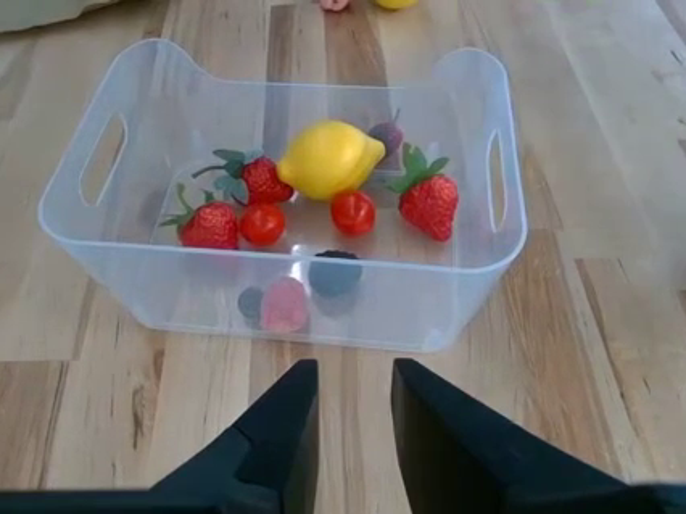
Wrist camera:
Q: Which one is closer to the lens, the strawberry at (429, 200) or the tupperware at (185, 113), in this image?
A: Between the strawberry at (429, 200) and the tupperware at (185, 113), the one that comes first in depth is the strawberry.
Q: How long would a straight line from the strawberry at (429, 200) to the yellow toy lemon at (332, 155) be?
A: The real-world distance between the strawberry at (429, 200) and the yellow toy lemon at (332, 155) is approximately 5.7 cm.
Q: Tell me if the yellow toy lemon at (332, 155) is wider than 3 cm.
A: yes
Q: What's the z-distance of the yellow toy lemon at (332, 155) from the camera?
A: The camera sees the yellow toy lemon at (332, 155) at a depth of 27.6 cm.
